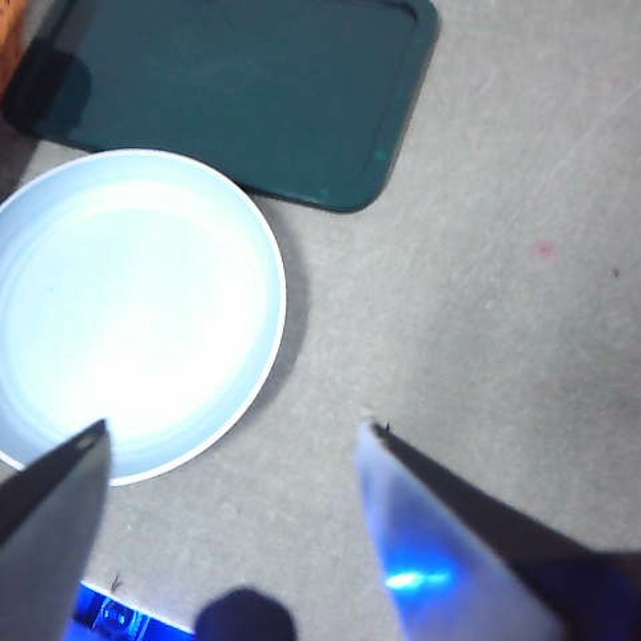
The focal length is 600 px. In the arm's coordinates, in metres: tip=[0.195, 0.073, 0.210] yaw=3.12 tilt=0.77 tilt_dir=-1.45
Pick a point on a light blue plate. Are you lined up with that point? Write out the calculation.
Light blue plate: at (115, 311)
Where the gripper would land if lowered straight down: (284, 523)
Offset right in the picture ~ -0.098 m
Offset up in the picture ~ 0.119 m
Picture right, in the arm's axes = (cos(yaw), sin(yaw)) = (cos(3.12), sin(3.12)) = (-1.000, 0.022)
Picture up, in the arm's axes = (-sin(yaw), cos(yaw)) = (-0.022, -1.000)
Move = offset right * picture right + offset up * picture up = -0.098 * (-1.000, 0.022) + 0.119 * (-0.022, -1.000) = (0.095, -0.121) m
Goal = tip + move = (0.195, 0.073) + (0.095, -0.121) = (0.290, -0.048) m
Distance to move = sqrt(0.095**2 + (-0.121)**2) = 0.154 m
Lined up (within 0.02 m)? 0.154 >= 0.02, so no
